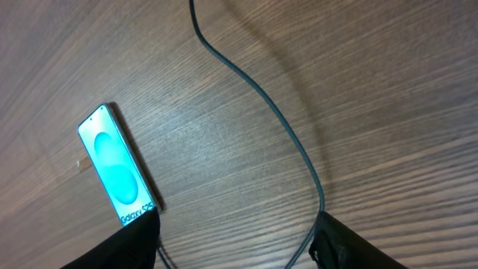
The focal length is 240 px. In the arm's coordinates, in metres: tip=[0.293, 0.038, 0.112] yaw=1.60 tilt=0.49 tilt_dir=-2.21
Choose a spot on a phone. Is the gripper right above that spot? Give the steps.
Phone: pixel (120, 172)
Going straight down, the gripper lands at: (293, 156)
Offset right in the image: about -0.199 m
Offset up in the image: about -0.038 m
Image right, in the arm's axes = (cos(yaw), sin(yaw)) = (cos(1.60), sin(1.60)) = (-0.029, 1.000)
Image up, in the arm's axes = (-sin(yaw), cos(yaw)) = (-1.000, -0.029)
Move = offset right * image right + offset up * image up = -0.199 * (-0.029, 1.000) + (-0.038) * (-1.000, -0.029) = (0.044, -0.198) m
Goal = tip + move = (0.293, 0.038) + (0.044, -0.198) = (0.337, -0.160) m
Length of the move = sqrt(0.044^2 + (-0.198)^2) = 0.203 m
Lined up (within 0.02 m)? 0.203 >= 0.02, so no
